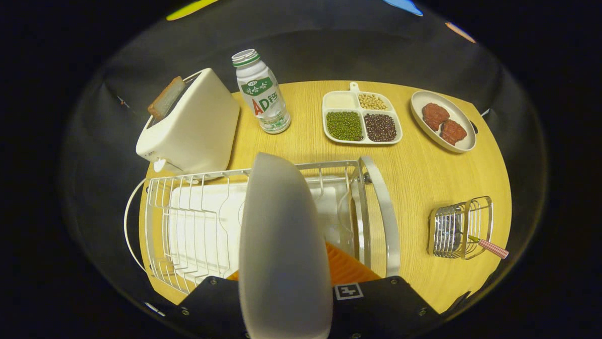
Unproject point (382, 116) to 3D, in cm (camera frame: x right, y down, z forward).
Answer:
(16.6, -12.8, 29.4)

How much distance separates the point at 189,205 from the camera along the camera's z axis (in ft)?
0.869

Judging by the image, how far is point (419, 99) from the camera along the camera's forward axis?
11.64 inches

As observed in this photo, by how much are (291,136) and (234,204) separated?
0.592 feet

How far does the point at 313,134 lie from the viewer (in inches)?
12.23

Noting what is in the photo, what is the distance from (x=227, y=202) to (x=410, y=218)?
31.9cm

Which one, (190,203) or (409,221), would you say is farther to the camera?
(190,203)

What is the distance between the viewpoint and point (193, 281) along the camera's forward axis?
0.194 metres

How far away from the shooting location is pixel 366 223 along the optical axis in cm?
16.5

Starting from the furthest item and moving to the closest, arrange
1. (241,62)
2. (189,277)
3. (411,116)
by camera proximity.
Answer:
(411,116), (189,277), (241,62)

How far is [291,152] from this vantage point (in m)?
0.301

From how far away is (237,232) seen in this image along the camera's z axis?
0.244 m

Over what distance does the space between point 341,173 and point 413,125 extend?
0.216 metres

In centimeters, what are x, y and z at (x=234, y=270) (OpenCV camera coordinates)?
(-11.7, 19.8, 21.6)

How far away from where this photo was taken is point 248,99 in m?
0.228

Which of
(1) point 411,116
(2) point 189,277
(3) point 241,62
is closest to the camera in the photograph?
(3) point 241,62

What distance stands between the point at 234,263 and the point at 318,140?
29.8cm

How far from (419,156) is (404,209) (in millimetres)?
127

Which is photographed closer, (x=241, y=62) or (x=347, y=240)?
(x=241, y=62)

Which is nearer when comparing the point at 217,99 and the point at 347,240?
the point at 347,240

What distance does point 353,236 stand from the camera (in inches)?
8.52

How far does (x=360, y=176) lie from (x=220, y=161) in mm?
229

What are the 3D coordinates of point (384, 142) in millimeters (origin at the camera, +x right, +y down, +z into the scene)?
(149, -57, 266)
